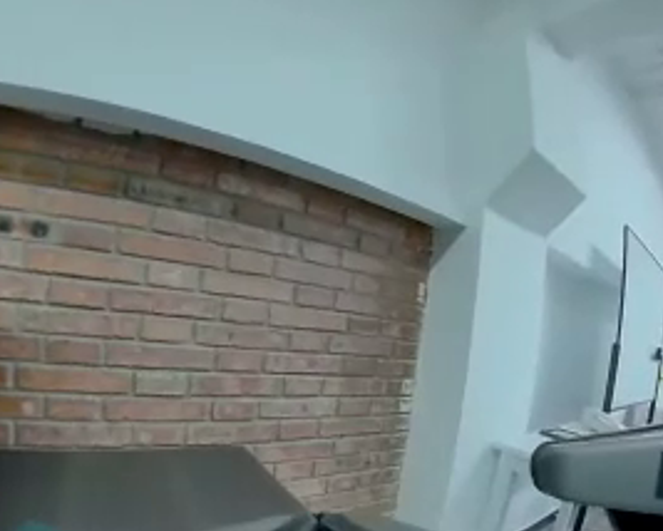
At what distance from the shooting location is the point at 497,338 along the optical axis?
111.8cm

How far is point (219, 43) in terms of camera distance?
2.391ft

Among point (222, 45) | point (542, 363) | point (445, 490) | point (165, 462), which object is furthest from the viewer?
point (542, 363)

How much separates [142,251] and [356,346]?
2.017 feet

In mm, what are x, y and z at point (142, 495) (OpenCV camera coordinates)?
(-316, 375, 504)

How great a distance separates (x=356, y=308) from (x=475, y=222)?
0.451 m

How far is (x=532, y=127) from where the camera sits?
0.999 m

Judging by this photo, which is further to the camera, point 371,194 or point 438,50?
point 438,50

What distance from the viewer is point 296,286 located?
0.946 meters

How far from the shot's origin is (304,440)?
922 millimetres

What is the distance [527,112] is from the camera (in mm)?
1016

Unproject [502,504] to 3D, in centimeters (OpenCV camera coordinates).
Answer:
(57.5, 76.3, 100.9)

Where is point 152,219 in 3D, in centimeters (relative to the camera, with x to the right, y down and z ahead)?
(-38.0, -10.7, 76.1)

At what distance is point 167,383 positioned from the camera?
744mm

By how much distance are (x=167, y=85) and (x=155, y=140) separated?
149 millimetres

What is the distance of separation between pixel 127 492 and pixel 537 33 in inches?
65.68

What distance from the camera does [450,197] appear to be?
1.107 m

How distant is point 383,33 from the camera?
3.275ft

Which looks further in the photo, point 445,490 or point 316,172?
point 445,490

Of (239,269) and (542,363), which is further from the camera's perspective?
(542,363)

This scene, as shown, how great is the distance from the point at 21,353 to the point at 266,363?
0.545 meters

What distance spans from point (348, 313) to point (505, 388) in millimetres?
598

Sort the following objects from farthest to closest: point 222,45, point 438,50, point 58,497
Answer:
point 438,50 → point 222,45 → point 58,497
